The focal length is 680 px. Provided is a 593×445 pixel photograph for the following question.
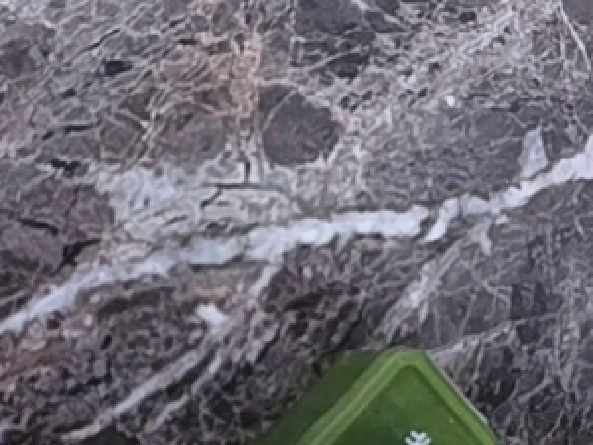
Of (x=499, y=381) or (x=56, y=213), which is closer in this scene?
(x=56, y=213)

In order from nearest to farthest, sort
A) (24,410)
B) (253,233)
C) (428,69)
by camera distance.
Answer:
(24,410), (253,233), (428,69)

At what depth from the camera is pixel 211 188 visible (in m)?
0.12

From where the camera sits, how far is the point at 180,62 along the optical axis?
12.1 centimetres

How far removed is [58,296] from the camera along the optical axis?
106mm

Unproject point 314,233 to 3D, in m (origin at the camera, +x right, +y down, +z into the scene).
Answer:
(0.003, 0.002, 0.126)

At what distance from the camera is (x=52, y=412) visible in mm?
103

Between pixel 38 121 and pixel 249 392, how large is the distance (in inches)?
2.35

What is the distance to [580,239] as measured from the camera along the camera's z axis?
0.15 meters

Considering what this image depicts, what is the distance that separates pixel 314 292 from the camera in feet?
0.41

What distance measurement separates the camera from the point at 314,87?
131mm

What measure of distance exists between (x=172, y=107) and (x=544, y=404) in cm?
10.0

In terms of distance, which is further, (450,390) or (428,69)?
(428,69)

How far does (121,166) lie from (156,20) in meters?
0.03

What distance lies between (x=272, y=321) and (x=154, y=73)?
0.05m

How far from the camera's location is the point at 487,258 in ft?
0.46

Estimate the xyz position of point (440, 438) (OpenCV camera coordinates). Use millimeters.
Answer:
(22, 34, 100)

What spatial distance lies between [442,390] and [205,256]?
46 mm

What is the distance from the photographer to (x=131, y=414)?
0.353ft

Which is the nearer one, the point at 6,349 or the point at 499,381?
the point at 6,349

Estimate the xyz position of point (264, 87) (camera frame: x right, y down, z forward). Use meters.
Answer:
(-0.006, -0.026, 0.127)

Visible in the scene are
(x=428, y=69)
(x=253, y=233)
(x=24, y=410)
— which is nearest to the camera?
(x=24, y=410)

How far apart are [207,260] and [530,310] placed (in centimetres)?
7.2
